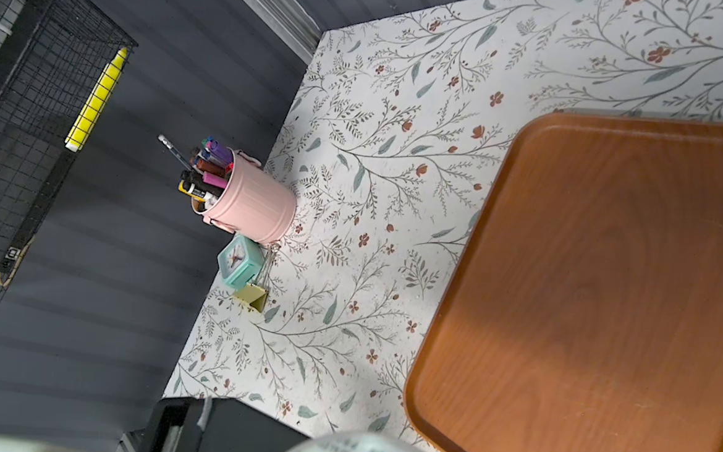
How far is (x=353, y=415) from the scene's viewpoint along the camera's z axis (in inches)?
16.73

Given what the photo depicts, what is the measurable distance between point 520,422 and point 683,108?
0.270m

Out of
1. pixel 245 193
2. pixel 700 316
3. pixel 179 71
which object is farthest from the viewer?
pixel 179 71

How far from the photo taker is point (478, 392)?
350 millimetres

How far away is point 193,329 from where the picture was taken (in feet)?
2.223

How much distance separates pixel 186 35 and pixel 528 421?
67.3 centimetres

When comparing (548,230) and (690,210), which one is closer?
(690,210)

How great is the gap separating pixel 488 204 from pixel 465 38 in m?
0.233

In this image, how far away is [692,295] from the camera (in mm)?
284

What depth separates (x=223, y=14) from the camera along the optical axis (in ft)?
2.287

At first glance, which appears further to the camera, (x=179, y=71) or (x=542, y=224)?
(x=179, y=71)

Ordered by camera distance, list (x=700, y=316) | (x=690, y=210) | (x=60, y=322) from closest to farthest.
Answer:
1. (x=700, y=316)
2. (x=690, y=210)
3. (x=60, y=322)

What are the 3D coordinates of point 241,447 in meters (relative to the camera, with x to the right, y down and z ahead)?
(-0.039, 0.067, 0.131)

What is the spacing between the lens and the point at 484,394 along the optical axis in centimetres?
34.6

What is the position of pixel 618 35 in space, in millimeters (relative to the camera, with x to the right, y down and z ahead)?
(242, -166, 399)

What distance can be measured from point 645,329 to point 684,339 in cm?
2.3

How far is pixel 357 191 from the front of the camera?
55.1cm

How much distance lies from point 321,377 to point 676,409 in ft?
1.087

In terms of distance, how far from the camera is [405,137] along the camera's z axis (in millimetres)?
533

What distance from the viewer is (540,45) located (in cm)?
45.3

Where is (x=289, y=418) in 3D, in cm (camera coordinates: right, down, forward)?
(-8.4, 21.2, 47.6)

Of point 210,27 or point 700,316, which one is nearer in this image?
point 700,316

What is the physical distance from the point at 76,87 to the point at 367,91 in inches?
15.10
